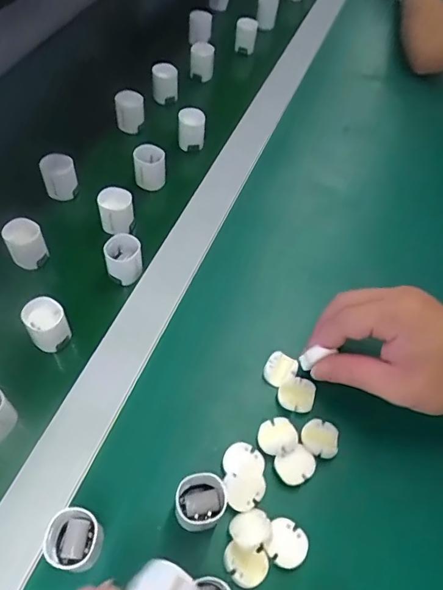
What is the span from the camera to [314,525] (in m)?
0.31

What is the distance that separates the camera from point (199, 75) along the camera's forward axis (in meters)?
0.59

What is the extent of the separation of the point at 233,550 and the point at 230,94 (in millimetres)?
584

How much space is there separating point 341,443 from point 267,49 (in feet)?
1.92

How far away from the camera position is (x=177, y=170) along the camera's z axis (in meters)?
0.55

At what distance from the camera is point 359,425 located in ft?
1.12

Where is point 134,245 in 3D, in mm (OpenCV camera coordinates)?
(-76, -43, 401)

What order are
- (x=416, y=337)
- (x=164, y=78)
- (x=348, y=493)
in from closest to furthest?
(x=416, y=337), (x=348, y=493), (x=164, y=78)

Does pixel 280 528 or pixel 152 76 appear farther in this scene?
pixel 152 76

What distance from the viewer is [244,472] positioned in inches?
12.30

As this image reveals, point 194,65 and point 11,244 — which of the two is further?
point 194,65

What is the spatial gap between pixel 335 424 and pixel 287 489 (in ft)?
0.19

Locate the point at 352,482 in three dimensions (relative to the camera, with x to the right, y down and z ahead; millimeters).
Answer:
(94, 133, 328)

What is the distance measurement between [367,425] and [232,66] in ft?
1.71

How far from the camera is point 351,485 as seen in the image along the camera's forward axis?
326mm

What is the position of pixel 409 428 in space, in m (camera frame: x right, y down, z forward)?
(0.141, 0.101, 0.346)

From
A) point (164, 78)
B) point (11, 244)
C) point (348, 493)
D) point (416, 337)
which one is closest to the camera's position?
point (416, 337)

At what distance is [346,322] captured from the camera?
1.030 ft

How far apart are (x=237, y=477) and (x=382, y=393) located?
0.11 m

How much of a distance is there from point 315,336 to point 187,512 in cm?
14.6

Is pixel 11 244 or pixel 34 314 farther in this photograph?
pixel 11 244

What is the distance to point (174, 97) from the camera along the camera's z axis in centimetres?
55.0

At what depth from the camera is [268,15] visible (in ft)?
2.21
